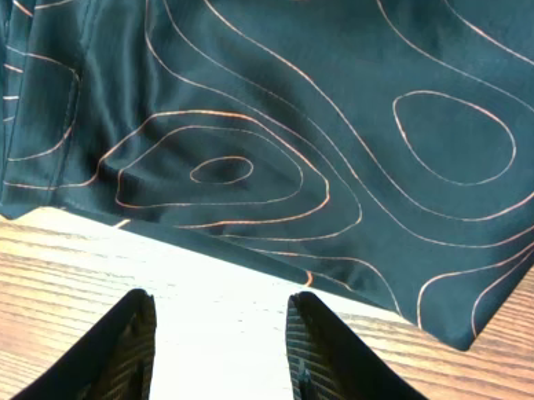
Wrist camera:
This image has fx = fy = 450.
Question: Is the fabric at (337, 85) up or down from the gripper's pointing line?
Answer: up

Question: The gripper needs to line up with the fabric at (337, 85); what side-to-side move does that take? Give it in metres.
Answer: right: 0.041 metres

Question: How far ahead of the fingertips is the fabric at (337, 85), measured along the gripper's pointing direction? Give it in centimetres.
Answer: 8.0 centimetres

